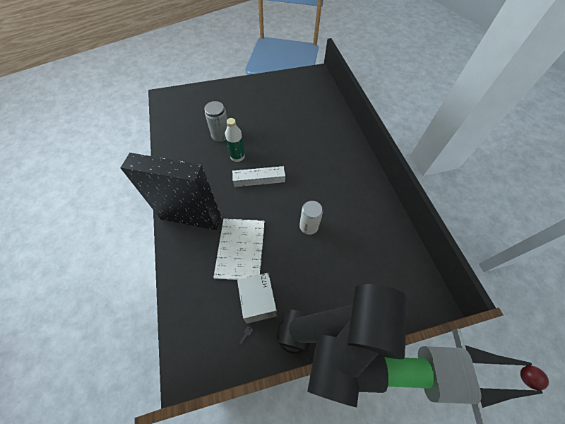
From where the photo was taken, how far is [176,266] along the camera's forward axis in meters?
0.891

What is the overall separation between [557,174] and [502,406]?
1661 mm

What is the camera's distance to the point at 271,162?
1106mm

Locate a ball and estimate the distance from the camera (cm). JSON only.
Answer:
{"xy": [534, 377], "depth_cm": 43.2}

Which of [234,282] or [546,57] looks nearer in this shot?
[234,282]

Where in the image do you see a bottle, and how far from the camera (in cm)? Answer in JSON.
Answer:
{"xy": [234, 140], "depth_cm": 100.4}

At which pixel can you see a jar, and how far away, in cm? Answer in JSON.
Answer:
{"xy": [216, 120], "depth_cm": 105.2}

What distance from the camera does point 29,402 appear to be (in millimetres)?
1297

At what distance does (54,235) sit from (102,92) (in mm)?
1328

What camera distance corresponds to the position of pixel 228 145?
3.399 ft

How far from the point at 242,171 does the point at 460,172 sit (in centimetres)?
171.8

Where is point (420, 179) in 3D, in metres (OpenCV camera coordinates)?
(0.972, -0.231, 1.959)

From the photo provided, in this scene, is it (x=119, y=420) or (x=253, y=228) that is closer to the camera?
(x=253, y=228)

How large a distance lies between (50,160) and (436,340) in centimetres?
272.7

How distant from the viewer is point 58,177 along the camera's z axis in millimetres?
1923

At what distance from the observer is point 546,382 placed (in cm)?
42.8

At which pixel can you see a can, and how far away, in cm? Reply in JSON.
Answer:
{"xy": [311, 217], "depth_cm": 84.8}

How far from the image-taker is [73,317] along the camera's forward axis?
1.481 meters

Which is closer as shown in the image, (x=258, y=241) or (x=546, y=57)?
(x=258, y=241)

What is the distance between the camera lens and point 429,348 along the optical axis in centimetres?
44.0

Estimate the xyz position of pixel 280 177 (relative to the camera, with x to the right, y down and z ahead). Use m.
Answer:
(-0.009, -0.129, 1.025)
